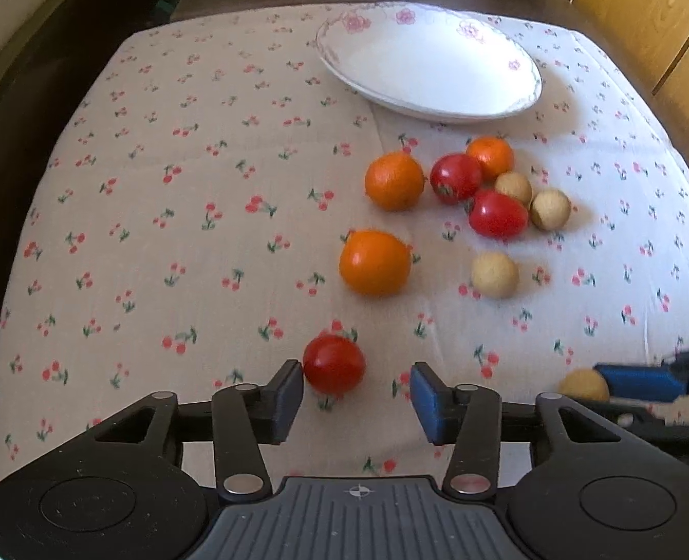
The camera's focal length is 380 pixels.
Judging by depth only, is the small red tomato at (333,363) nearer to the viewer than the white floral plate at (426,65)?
Yes.
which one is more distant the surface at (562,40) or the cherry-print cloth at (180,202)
The surface at (562,40).
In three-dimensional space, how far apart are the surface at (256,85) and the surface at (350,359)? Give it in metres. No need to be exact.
0.24 metres.
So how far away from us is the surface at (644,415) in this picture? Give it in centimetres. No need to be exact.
11 centimetres.
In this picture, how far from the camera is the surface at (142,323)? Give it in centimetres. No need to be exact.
19 centimetres.
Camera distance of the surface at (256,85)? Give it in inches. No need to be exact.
11 inches.
